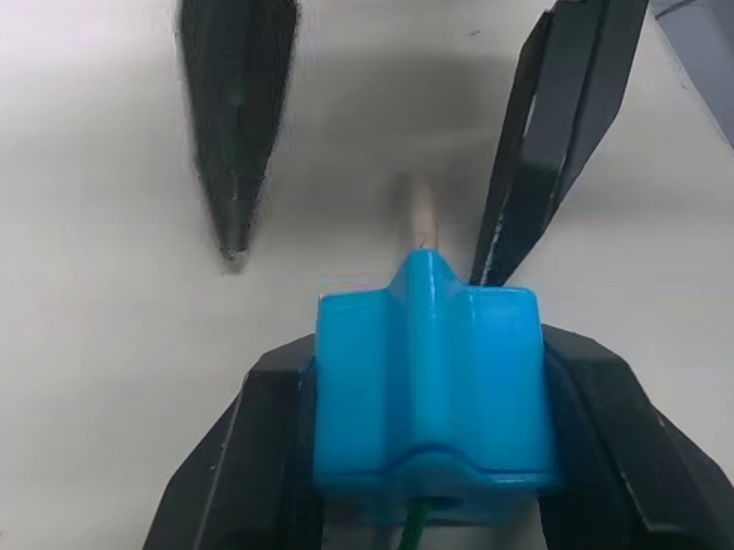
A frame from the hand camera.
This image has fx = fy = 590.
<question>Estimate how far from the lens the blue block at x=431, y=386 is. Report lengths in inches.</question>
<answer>roughly 2.7 in</answer>
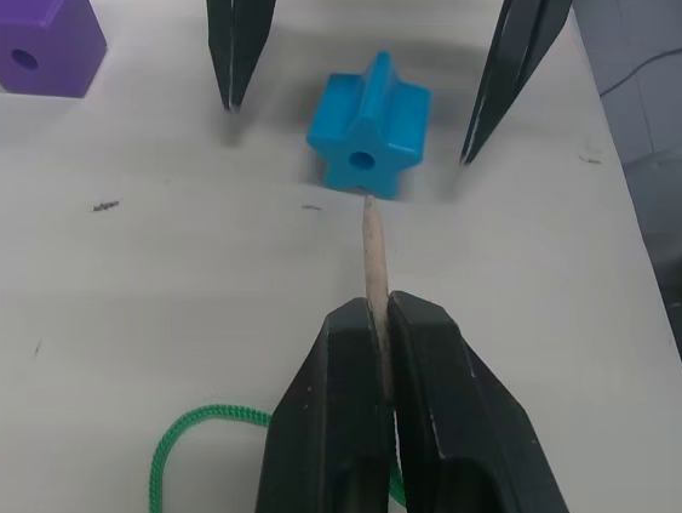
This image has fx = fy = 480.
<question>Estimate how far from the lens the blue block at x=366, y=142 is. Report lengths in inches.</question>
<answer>roughly 5.2 in</answer>
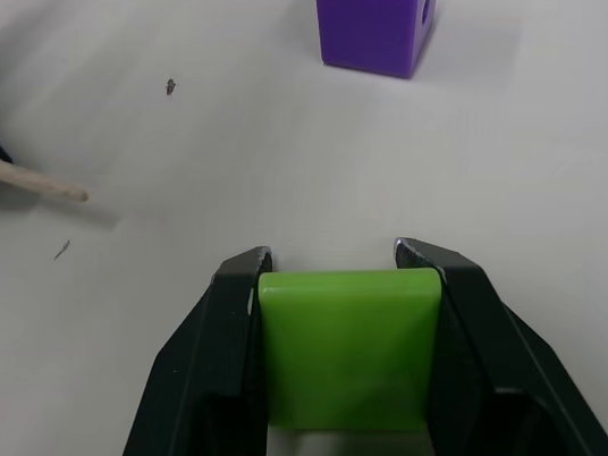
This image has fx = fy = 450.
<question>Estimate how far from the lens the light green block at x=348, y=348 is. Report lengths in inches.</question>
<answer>roughly 2.9 in</answer>
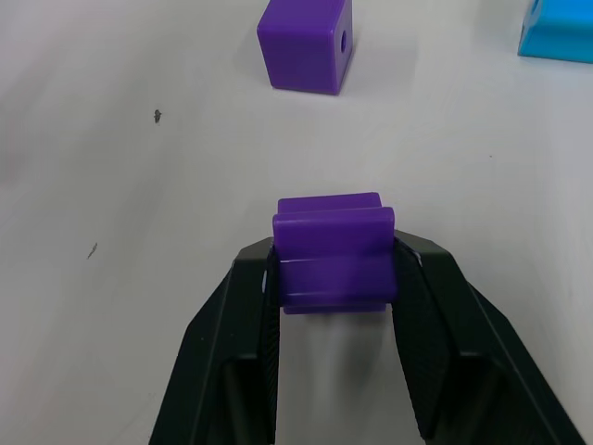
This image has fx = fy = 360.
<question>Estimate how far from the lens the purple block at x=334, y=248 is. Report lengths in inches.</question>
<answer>roughly 3.4 in</answer>
